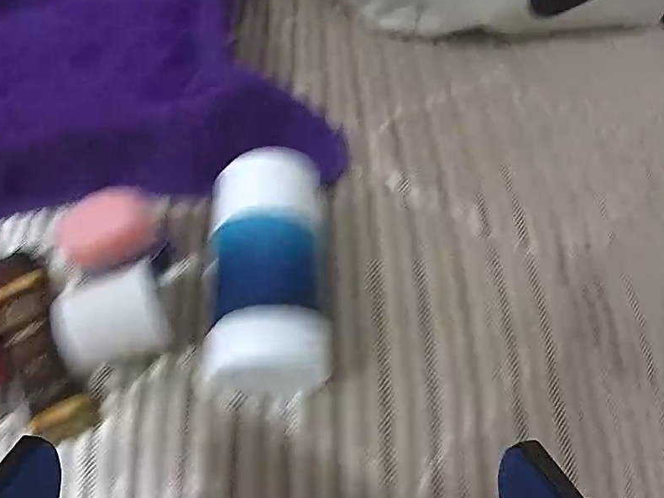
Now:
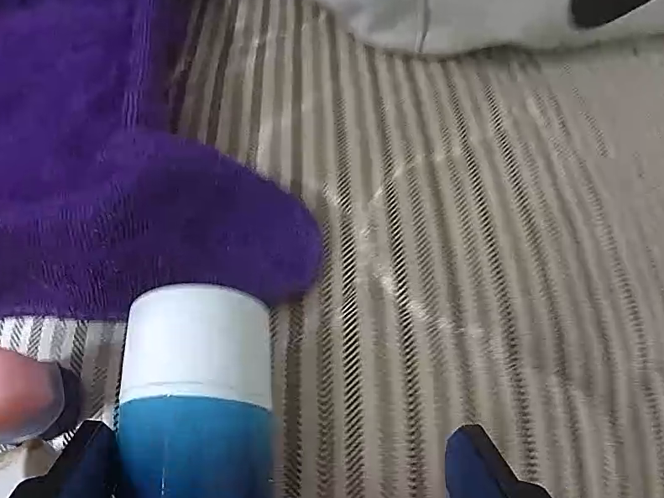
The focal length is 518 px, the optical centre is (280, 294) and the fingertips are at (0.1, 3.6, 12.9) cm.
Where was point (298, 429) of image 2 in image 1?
[336, 263]
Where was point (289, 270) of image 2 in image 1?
[325, 164]
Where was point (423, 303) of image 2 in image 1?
[421, 192]
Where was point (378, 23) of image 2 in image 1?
[382, 10]
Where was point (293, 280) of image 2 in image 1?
[328, 170]
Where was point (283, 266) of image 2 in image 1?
[321, 161]
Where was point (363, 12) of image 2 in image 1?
[372, 1]
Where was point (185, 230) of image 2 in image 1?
[260, 129]
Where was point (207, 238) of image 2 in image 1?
[275, 137]
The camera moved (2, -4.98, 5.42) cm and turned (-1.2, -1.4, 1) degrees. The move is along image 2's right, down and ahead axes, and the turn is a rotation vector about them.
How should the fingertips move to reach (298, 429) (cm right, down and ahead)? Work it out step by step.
Match in image 1: (336, 263)
Lens distortion: small
Without the rotation = (336, 263) rotated by (1.2, 1.4, -1) degrees = (348, 251)
Parallax in y = 251 − 429 = -178 px
Pixels from centre = 251 − 294 = -43 px
Depth = (focal length × move down − pixels from centre × move ahead) ÷ parallax = (518 × (-4.98) − (-43) × 5.42) ÷ (-178) = (-2579.64 − (-233.06)) ÷ (-178) = -2346.58 ÷ (-178) = 13.2 cm
Right of the camera = (x − centre x) × depth ÷ focal length = (298 − 280) × 13.2 ÷ 518 = 0.5 cm
Down from the camera = (y − centre y) × depth ÷ focal length = (429 − 294) × 13.2 ÷ 518 = 3.4 cm
Offset = (right, down, depth) − fingertips = (0.5, 3.4, 13.2) − (0.1, 3.6, 12.9) = (0.4, -0.2, 0.3) cm
Would closing now pinch that exact spot? yes
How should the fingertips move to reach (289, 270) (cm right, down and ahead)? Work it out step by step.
Match in image 1: (325, 164)
Lens distortion: small
Without the rotation = (325, 164) rotated by (1.2, 1.4, -1) degrees = (336, 151)
Parallax in y = 151 − 270 = -119 px
Pixels from centre = 151 − 294 = -143 px
Depth = (focal length × move down − pixels from centre × move ahead) ÷ parallax = (518 × (-4.98) − (-143) × 5.42) ÷ (-119) = (-2579.64 − (-775.06)) ÷ (-119) = -1804.58 ÷ (-119) = 15.2 cm
Right of the camera = (x − centre x) × depth ÷ focal length = (289 − 280) × 15.2 ÷ 518 = 0.3 cm
Down from the camera = (y − centre y) × depth ÷ focal length = (270 − 294) × 15.2 ÷ 518 = -0.7 cm
Offset = (right, down, depth) − fingertips = (0.3, -0.7, 15.2) − (0.1, 3.6, 12.9) = (0.2, -4.3, 2.3) cm
Would closing now pinch that exact spot? no
